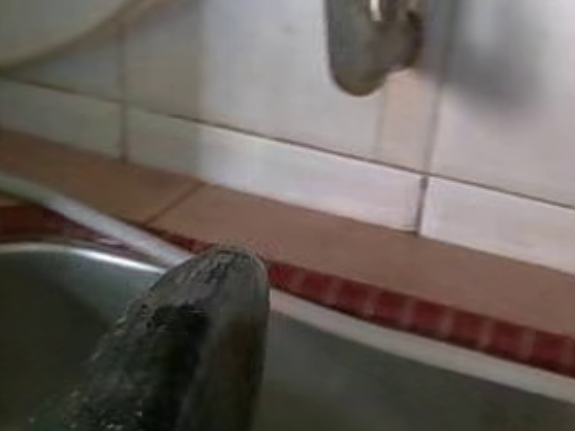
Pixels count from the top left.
How far does the camera sit from pixel (533, 243)? Round it. Answer: 41 centimetres
How far does the camera sit from pixel (136, 270)? Round it. Answer: 41 centimetres
How far does the camera sit from pixel (405, 76)? Round it. Answer: 40 centimetres
How far does the camera sit from pixel (86, 253)? Round it. Answer: 42 centimetres
How far does the camera sit from pixel (94, 167)? Round it. Answer: 49 centimetres
How far does the camera sit from pixel (160, 418)? Round it. Answer: 6 centimetres
